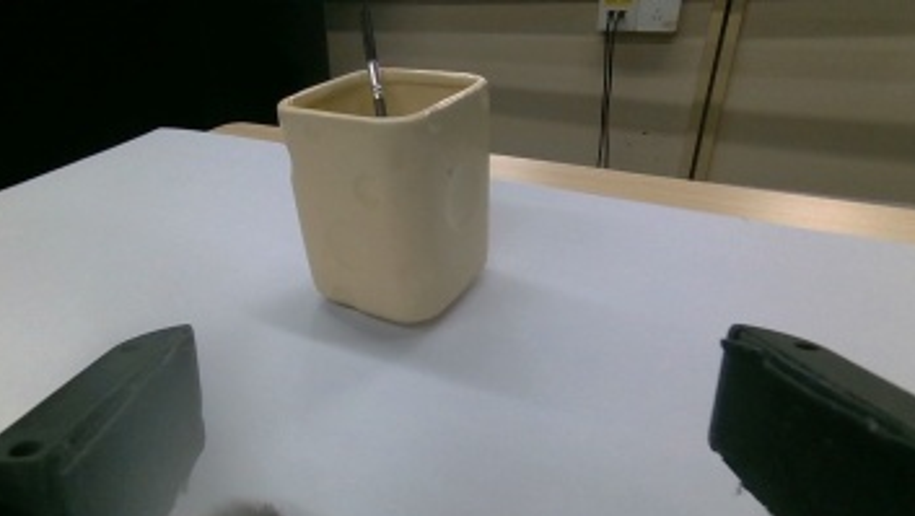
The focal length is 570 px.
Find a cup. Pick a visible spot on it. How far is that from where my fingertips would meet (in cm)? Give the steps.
Where the fingertips would meet: at (450, 342), depth ≈ 11.2 cm
Cup: at (390, 172), depth ≈ 23.8 cm
Ahead = object depth - fingertip depth = 23.8 - 11.2 = 12.6 cm
Right of the fingertips ≈ -1.6 cm
Down from the fingertips ≈ -6.4 cm
Straight-line distance = √(ahead² + right² + down²) = √(12.6² + (-1.6)² + (-6.4)²) = 14.2 cm
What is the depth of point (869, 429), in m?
0.07
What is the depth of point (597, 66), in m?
1.34
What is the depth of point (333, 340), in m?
0.29
